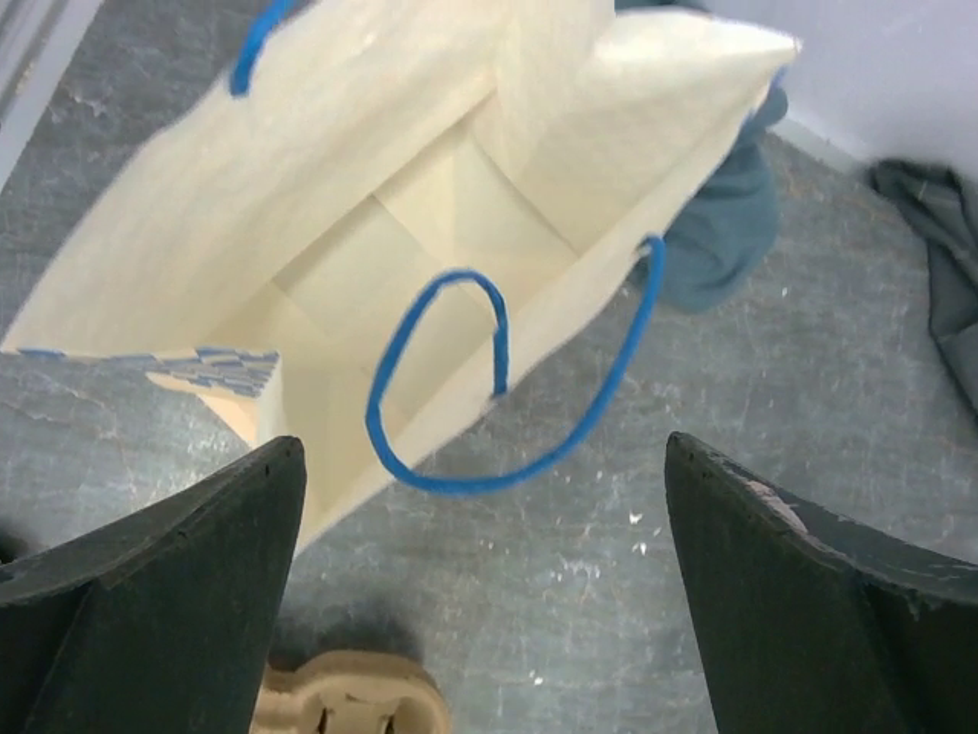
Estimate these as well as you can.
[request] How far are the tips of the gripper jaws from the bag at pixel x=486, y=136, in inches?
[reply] about 15.1 in
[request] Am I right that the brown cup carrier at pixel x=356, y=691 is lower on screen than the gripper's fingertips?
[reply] yes
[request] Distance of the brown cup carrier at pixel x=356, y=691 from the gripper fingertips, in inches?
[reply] about 12.5 in
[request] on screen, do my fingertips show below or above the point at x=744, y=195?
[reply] below
